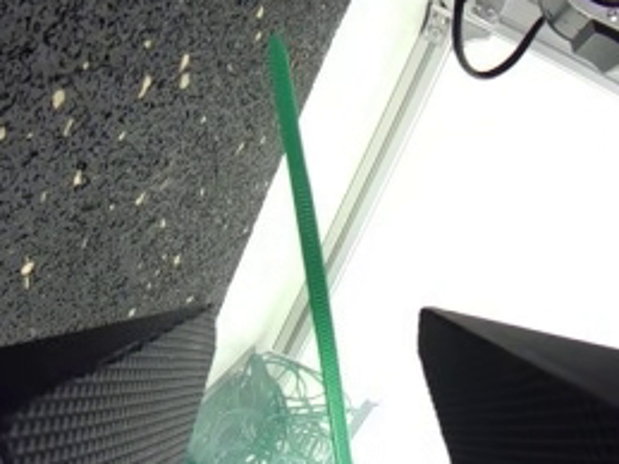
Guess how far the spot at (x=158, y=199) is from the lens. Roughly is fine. 22 centimeters
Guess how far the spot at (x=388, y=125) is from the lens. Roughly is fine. 66 centimeters
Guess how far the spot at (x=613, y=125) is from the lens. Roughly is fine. 60 centimeters
